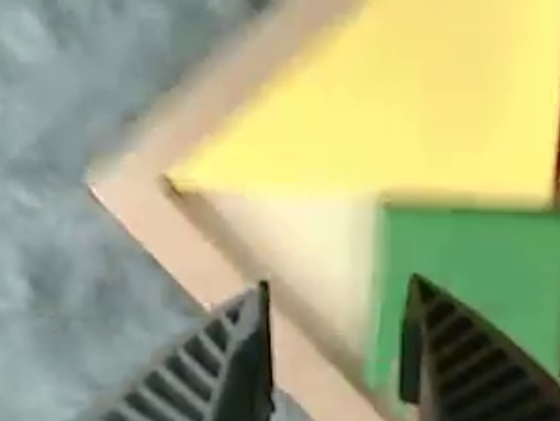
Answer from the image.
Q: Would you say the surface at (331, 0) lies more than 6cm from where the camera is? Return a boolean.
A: true
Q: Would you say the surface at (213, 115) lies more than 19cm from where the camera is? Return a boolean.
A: false
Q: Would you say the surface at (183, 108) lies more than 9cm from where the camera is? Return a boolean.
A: true
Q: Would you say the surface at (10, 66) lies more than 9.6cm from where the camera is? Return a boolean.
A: true
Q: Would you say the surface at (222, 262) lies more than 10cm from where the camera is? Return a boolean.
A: true
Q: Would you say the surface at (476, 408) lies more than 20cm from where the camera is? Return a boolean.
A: false
